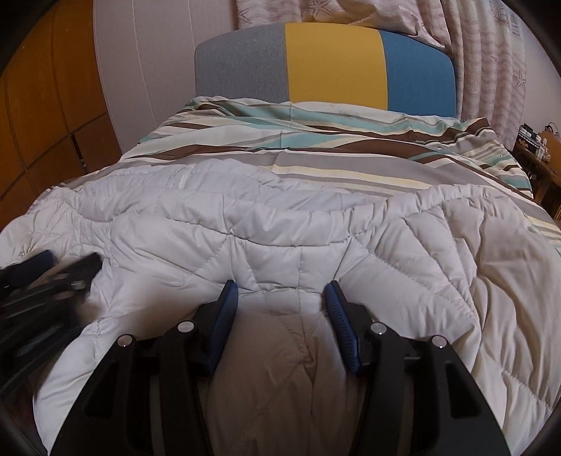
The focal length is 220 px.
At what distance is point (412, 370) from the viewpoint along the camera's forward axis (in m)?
0.057

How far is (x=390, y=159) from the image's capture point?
258 mm

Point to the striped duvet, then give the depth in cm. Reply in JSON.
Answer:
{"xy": [350, 147], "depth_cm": 30.2}

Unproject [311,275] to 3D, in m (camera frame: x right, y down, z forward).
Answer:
(0.017, 0.022, 0.113)

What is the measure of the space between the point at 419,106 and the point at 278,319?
958mm

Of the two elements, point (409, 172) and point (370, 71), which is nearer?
point (409, 172)

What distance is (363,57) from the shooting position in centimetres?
56.0

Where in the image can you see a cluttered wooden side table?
(536, 160)

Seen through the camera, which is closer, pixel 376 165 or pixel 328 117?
pixel 376 165

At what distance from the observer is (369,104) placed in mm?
660

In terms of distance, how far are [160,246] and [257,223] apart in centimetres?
6.1

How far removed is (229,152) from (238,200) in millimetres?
229

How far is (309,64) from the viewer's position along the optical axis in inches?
23.78

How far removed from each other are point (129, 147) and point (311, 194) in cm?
173.1

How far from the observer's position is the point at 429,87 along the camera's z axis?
0.570 m

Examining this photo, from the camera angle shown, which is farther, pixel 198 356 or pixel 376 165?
pixel 376 165

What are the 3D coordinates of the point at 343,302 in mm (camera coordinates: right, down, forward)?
(29, 31, 91)

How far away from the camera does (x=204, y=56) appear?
2.009 feet

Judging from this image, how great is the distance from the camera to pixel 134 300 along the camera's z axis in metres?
0.095
